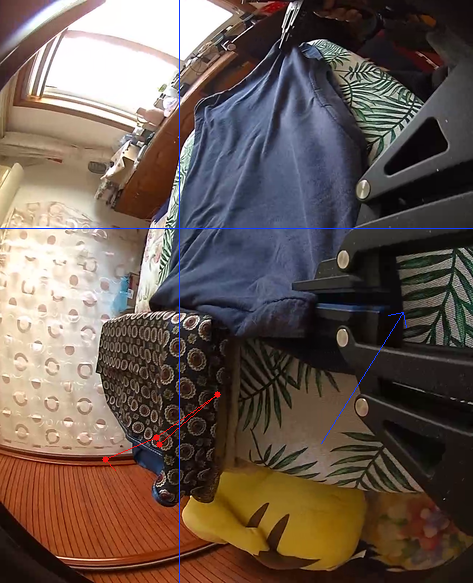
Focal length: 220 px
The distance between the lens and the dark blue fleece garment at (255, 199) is 224 mm.
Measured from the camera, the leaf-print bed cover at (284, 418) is 168 mm away.
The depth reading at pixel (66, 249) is 1512 mm.
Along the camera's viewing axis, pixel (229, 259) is 227 mm out.
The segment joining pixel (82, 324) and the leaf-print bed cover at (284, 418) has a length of 1994 mm.
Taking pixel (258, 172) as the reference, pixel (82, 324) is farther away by 1325 mm.
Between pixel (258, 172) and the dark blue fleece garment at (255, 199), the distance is 40 mm.
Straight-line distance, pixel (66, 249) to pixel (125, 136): 1136 mm.
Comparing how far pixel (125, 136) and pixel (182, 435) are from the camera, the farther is pixel (125, 136).
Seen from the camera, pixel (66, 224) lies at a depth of 1518 mm.
